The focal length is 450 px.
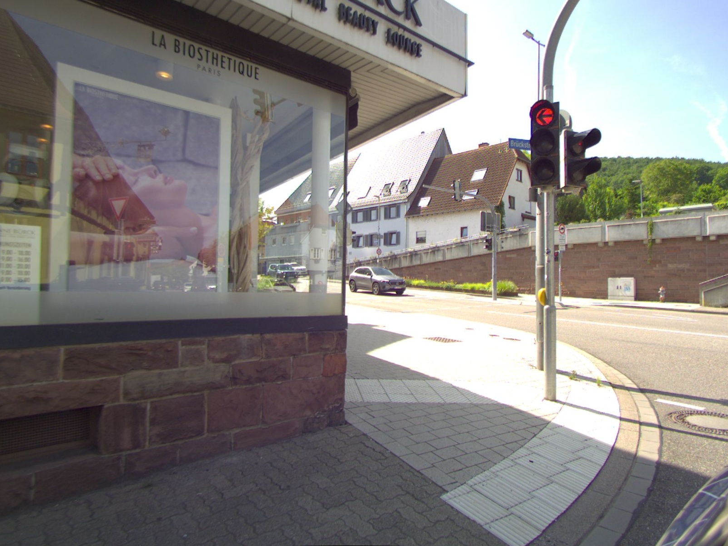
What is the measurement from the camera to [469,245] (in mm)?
36162

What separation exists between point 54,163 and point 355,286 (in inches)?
976

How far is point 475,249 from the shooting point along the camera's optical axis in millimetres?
35733

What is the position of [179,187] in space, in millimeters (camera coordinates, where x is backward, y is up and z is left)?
(-3719, 688, 1538)

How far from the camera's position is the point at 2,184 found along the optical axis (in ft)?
9.75

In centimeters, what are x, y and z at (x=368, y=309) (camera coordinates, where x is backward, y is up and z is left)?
(-1728, -132, -17)

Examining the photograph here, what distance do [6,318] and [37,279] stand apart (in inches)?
23.4

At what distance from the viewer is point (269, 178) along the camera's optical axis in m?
7.89

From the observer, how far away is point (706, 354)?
8528 millimetres

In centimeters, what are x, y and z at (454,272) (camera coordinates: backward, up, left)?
(-3738, 2, -744)

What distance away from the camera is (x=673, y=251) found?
2626 cm

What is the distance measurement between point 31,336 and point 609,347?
9.65 m

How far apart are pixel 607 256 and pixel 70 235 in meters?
31.1

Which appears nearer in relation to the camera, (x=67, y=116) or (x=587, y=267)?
(x=67, y=116)

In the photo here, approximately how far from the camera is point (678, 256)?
2610 cm

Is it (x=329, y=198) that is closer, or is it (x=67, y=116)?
(x=67, y=116)

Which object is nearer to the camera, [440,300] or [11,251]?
[11,251]

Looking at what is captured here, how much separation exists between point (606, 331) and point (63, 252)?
12.2 meters

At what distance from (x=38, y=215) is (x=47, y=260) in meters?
0.31

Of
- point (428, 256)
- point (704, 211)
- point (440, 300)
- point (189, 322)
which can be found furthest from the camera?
point (428, 256)

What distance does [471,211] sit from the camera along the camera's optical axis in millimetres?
41745

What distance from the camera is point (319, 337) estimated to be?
8.90m

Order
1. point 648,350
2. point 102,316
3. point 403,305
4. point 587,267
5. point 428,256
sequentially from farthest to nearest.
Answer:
point 428,256, point 587,267, point 403,305, point 648,350, point 102,316
